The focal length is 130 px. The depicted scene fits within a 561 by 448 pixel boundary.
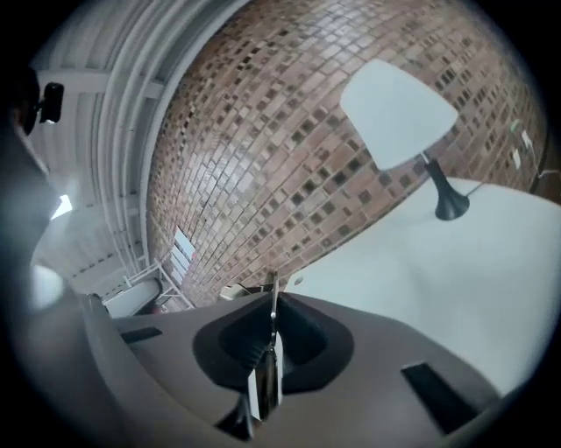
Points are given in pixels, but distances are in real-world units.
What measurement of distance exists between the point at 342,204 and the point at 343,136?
0.26 m

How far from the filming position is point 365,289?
260 mm

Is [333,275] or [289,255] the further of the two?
[289,255]

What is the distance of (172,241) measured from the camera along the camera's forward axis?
113.4 cm

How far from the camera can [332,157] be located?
44.9 centimetres

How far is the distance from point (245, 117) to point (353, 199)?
1.951ft

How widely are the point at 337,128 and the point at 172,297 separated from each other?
342.2 centimetres

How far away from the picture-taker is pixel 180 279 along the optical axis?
1431 mm

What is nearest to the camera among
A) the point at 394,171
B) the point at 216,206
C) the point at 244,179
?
the point at 394,171

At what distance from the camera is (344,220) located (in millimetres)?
508

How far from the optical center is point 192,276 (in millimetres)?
1211

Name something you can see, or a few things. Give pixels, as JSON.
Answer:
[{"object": "clip", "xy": [274, 309]}]

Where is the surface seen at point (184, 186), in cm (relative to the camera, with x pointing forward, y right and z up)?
(79.4, -67.5, 25.2)

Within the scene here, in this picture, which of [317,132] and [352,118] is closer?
[352,118]

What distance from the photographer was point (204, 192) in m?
0.74

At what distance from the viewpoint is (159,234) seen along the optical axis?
1.25 m

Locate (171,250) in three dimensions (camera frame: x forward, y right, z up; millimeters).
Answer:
(1219, -1224, -318)

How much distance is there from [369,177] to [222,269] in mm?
1066
